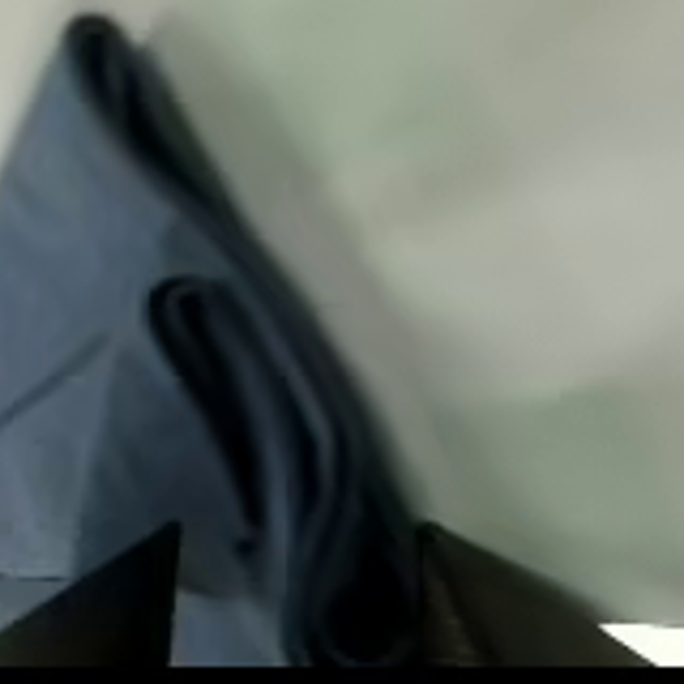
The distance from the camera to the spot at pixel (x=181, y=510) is 20.0 centimetres.
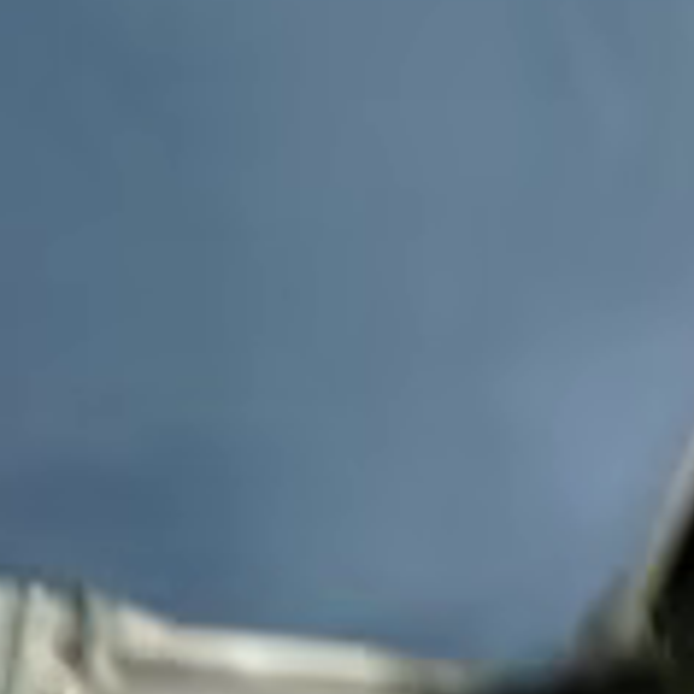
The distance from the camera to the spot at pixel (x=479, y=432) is 35.7 centimetres.
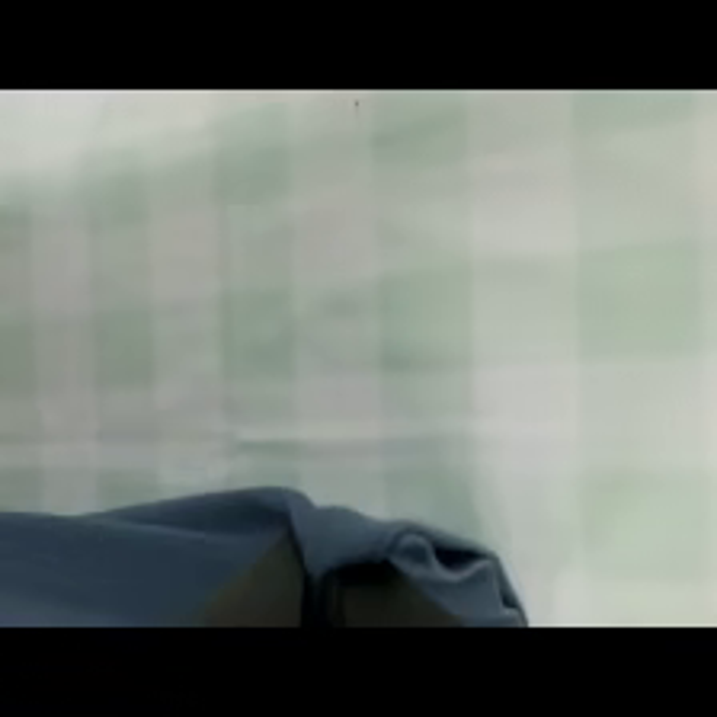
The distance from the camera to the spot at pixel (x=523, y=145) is 27.8 centimetres.
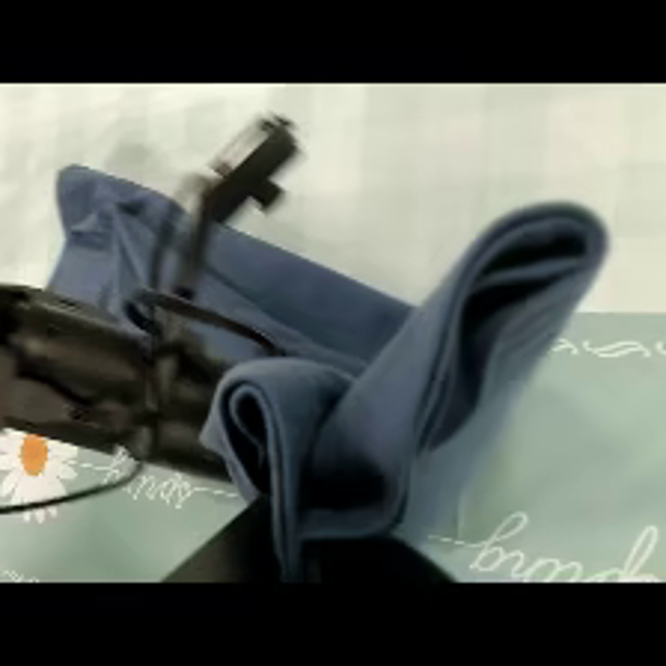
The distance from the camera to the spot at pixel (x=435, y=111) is 41.7 centimetres.
